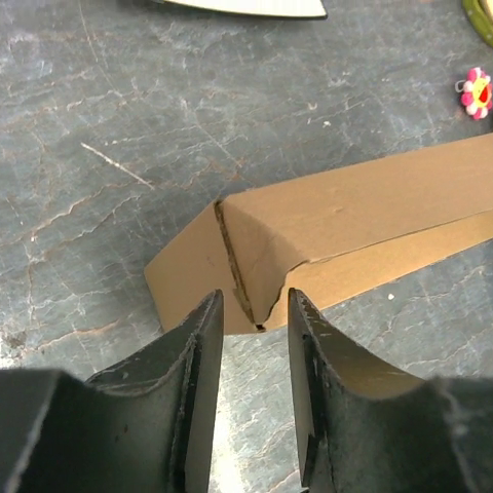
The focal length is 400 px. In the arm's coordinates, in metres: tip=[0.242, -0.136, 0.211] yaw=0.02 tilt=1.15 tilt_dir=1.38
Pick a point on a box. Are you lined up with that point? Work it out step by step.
Box: pixel (334, 233)
Going straight down, the gripper lands at: (153, 321)
Offset right in the image ≈ 0.028 m
Offset up in the image ≈ 0.024 m
Image right, in the arm's axes = (cos(yaw), sin(yaw)) = (cos(0.02), sin(0.02)) = (1.000, 0.020)
Image up, in the arm's axes = (-sin(yaw), cos(yaw)) = (-0.020, 1.000)
Move = offset right * image right + offset up * image up = 0.028 * (1.000, 0.020) + 0.024 * (-0.020, 1.000) = (0.028, 0.025) m
Target = tip + move = (0.242, -0.136) + (0.028, 0.025) = (0.270, -0.111) m
Length of the move = sqrt(0.028^2 + 0.025^2) = 0.038 m
Lined up (within 0.02 m)? 0.038 >= 0.02, so no
